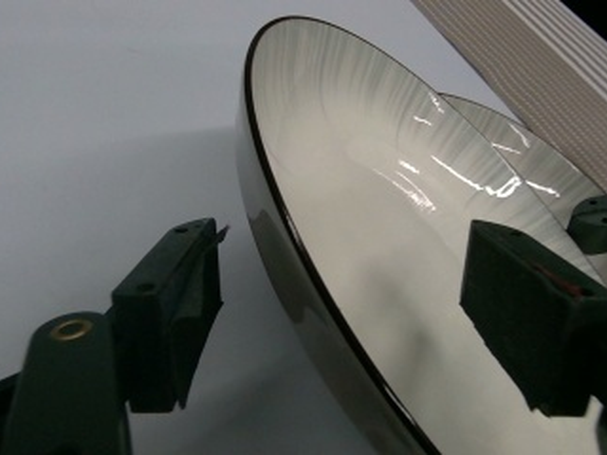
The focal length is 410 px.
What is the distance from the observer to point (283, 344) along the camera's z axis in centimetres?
15.5

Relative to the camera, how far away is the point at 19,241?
140 millimetres

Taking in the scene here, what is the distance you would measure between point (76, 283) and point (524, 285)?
0.442ft

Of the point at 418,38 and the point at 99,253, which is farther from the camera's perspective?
the point at 418,38

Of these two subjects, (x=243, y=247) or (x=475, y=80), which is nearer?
(x=243, y=247)

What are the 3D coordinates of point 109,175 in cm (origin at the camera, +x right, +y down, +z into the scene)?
(-7.9, -2.1, 16.6)

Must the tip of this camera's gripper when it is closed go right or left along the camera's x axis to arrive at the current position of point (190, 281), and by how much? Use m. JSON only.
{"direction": "left", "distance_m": 0.031}

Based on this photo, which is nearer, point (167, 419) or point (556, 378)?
point (556, 378)

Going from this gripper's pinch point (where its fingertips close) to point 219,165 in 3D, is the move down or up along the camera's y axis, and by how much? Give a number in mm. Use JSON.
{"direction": "up", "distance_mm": 36}

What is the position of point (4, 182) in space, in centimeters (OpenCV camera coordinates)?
(-10.9, -1.6, 14.9)

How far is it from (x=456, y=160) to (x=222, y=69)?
0.136 metres

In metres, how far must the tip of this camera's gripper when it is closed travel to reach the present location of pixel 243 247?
0.066

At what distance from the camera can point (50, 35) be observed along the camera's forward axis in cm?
19.4

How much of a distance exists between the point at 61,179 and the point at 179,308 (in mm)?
116

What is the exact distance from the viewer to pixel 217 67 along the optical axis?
223 millimetres

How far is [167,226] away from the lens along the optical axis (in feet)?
0.536

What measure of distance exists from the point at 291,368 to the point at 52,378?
0.344 ft

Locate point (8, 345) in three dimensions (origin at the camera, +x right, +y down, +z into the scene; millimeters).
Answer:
(-89, 36, 123)

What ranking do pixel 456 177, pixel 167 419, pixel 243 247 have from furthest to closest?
pixel 456 177 → pixel 243 247 → pixel 167 419

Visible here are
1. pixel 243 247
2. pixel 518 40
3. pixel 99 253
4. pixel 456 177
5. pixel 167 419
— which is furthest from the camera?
pixel 518 40

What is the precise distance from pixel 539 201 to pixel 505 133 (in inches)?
1.63

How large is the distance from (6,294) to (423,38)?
32.4 centimetres

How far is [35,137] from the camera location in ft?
0.534

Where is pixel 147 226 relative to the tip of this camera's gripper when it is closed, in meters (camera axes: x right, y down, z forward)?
(-0.070, -0.008, 0.047)

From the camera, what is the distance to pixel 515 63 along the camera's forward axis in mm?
364

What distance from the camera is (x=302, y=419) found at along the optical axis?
14.2 centimetres

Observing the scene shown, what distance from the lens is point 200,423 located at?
130 millimetres
